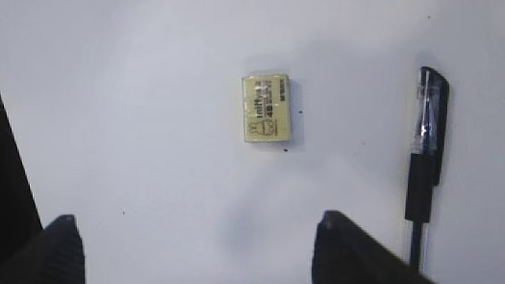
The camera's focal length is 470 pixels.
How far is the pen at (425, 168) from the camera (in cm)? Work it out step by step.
Physical size ≈ 1.3 cm
Edges: (409, 166), (440, 170)
Size in the image = √((440 - 409)² + (170 - 166)²) = 31 px
Depth = focal length · physical size / size in the image = 470 · 1.3 / 31 = 19.7 cm
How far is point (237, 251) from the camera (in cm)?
23.8
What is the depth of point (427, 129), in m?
0.210
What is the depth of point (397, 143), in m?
0.219
